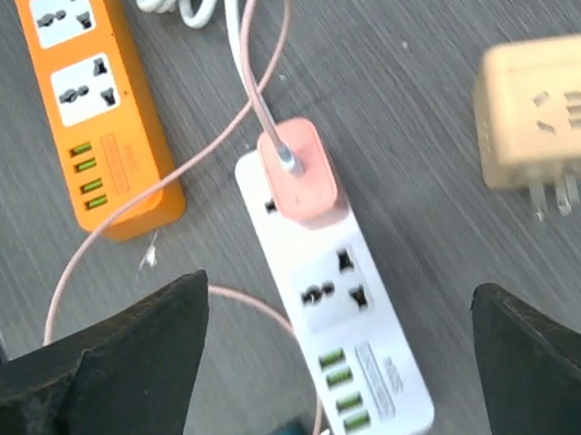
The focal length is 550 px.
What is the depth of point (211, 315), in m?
0.302
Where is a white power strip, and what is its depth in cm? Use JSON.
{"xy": [332, 293], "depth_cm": 26.7}
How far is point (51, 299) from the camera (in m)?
0.310
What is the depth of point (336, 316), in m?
0.265
